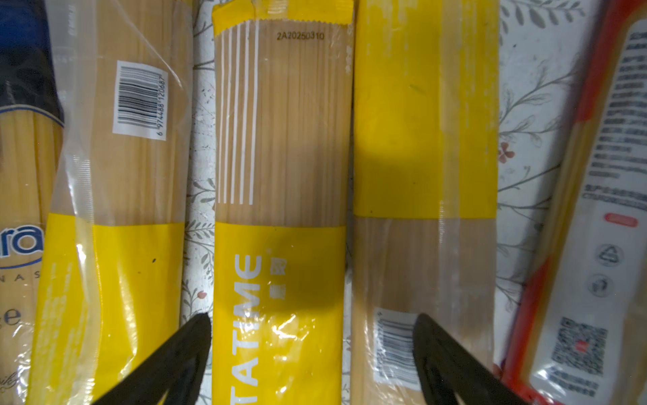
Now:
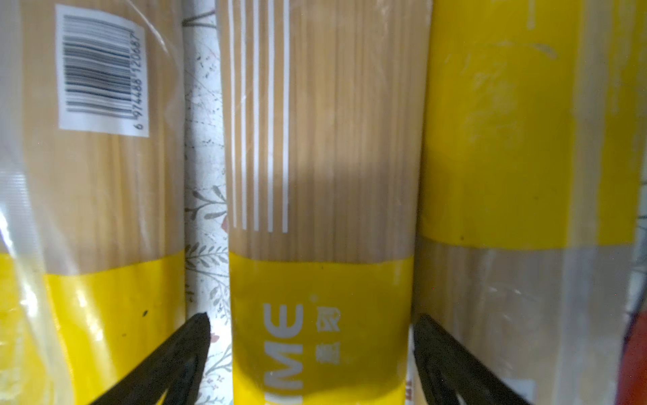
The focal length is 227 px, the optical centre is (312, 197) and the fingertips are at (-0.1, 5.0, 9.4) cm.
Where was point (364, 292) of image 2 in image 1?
[304, 247]
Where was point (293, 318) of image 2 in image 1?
[254, 265]
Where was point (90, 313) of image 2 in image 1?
[119, 254]
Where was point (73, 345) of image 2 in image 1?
[105, 279]
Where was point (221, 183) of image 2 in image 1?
[214, 176]
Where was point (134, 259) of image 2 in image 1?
[150, 221]
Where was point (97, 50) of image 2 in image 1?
[138, 87]
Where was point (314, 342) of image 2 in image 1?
[268, 283]
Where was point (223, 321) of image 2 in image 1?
[209, 281]
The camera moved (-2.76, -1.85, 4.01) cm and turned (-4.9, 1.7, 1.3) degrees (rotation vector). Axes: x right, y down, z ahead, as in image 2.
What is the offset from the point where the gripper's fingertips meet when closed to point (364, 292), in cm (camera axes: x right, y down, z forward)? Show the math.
Match in image 1: (304, 247)
Lens distortion: small
With the camera's turn undone = (304, 247) rotated by (4.9, -1.7, -1.3) degrees = (298, 227)
Shift in x = 298 - 364 = -66 px
Pixels from centre = 298 - 312 = -14 px
Depth = (focal length * move right - pixels from centre * move ahead) / shift = (227 * (-2.76) - (-14) * 4.01) / (-66) = (-626.52 - (-56.14)) / (-66) = -570.38 / (-66) = 8.6 cm
Right of the camera ≈ 2.0 cm
Down from the camera ≈ 3.4 cm
Offset = (right, down, depth) - fingertips = (2.0, 3.4, 8.6) - (-0.1, 5.0, 9.4) = (2.1, -1.6, -0.8) cm
Would closing now pinch that exact spot? no
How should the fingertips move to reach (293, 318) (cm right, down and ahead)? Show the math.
Match in image 1: (254, 265)
Lens distortion: small
With the camera's turn undone = (254, 265) rotated by (4.9, -1.7, -1.3) degrees = (249, 246)
Shift in y = 246 - 318 = -72 px
Pixels from centre = 246 - 197 = 49 px
Depth = (focal length * move down - pixels from centre * move ahead) / shift = (227 * (-1.85) - 49 * 4.01) / (-72) = (-419.95 - 196.49) / (-72) = -616.44 / (-72) = 8.6 cm
Right of the camera ≈ -0.7 cm
Down from the camera ≈ 4.3 cm
Offset = (right, down, depth) - fingertips = (-0.7, 4.3, 8.6) - (-0.1, 5.0, 9.4) = (-0.6, -0.7, -0.8) cm
Would closing now pinch that exact spot? maybe
